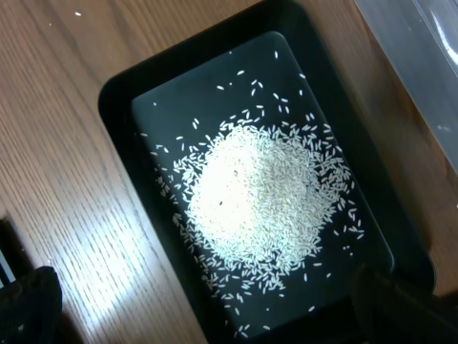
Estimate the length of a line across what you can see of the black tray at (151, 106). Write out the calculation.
Physical size ≈ 19.8 cm
Edge pixels: (162, 243), (369, 139)
Size in pixels = √((369 − 162)² + (243 − 139)²) = 232 px
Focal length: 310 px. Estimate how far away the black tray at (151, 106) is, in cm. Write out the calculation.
Depth = focal length × physical size / size in pixels = 310 × 19.8 / 232 = 26.5 cm
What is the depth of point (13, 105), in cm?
29.9
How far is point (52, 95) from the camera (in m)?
0.30
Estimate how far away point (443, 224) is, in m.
0.28
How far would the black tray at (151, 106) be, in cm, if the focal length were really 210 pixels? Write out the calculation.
Depth = focal length × physical size / size in pixels = 210 × 19.8 / 232 = 17.9 cm
